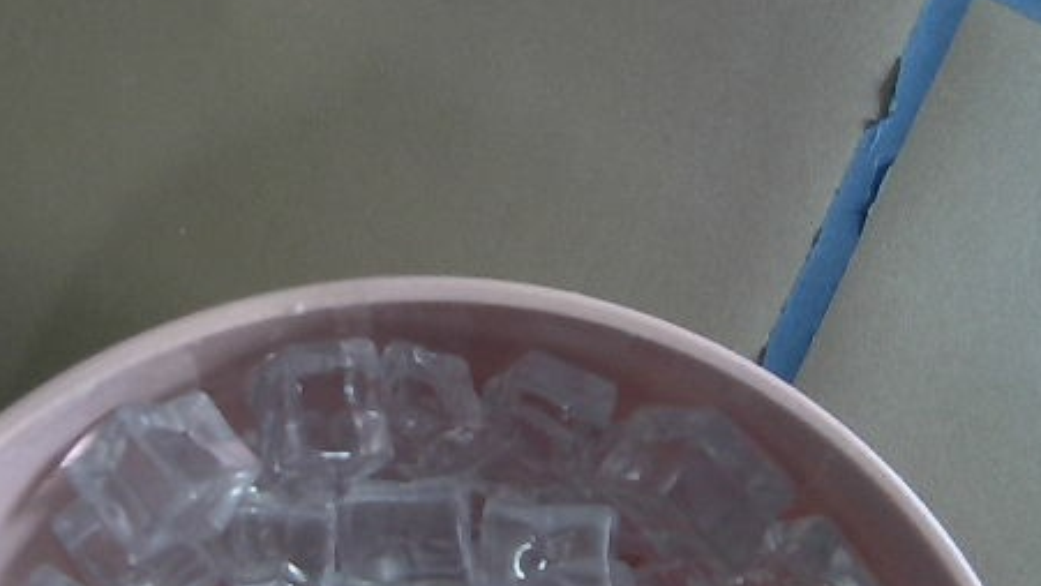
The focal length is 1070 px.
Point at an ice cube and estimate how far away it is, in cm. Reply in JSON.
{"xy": [165, 469], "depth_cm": 19.4}
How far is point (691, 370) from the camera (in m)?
0.170
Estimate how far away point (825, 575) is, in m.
0.189
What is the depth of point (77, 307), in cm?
25.0
